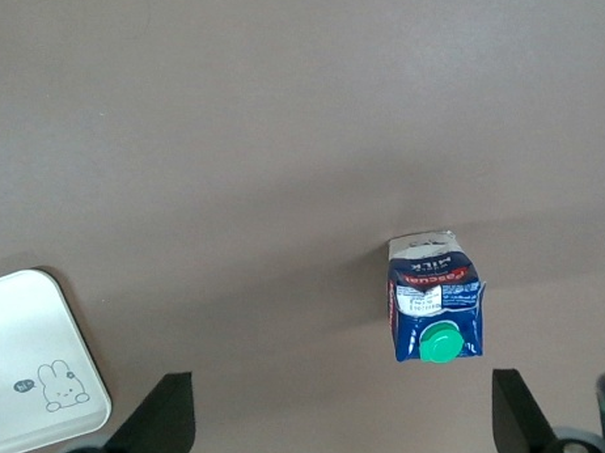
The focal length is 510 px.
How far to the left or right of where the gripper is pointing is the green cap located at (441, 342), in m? I'd say 0.063 m to the right.
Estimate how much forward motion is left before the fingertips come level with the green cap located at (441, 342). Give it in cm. 21.4 cm forward.
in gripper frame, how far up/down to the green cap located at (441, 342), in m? Move the gripper 0.078 m down.
